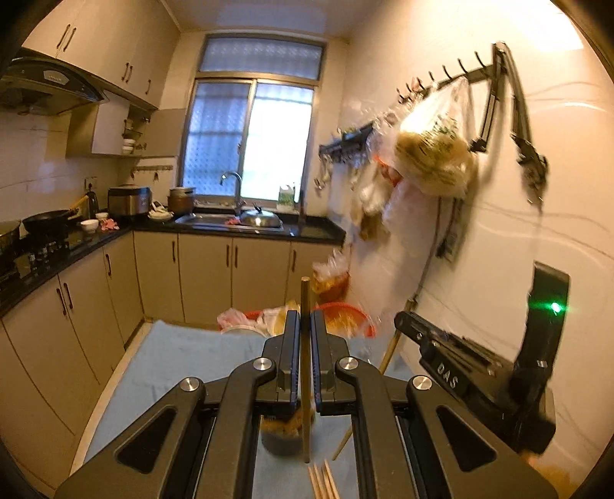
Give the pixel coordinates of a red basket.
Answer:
[345, 311]

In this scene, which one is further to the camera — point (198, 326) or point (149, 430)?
point (198, 326)

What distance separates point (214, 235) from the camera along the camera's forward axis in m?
1.383

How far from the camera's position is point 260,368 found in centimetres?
7.5

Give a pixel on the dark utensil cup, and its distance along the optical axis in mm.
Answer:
(282,436), 263 mm

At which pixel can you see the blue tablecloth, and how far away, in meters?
(180, 357), 0.471 meters

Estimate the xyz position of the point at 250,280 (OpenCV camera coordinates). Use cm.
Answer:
(-36.0, 16.5, 151.9)

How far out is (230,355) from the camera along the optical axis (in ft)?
1.710

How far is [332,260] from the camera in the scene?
131.3cm

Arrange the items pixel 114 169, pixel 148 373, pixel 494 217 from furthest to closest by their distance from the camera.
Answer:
1. pixel 114 169
2. pixel 494 217
3. pixel 148 373

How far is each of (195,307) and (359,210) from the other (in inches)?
50.10

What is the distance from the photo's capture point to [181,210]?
5.218ft

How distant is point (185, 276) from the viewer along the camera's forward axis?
1.437 m

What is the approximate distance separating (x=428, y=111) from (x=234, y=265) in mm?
1341

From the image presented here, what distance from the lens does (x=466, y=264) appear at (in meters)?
0.533

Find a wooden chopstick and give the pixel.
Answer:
[305, 369]

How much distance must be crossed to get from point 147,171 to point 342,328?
6.403 feet

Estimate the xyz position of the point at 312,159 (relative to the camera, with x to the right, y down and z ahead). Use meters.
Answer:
(0.056, -0.805, 1.873)

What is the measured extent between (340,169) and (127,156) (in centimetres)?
174.3

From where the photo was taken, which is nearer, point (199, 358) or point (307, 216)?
point (199, 358)

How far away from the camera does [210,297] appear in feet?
4.978
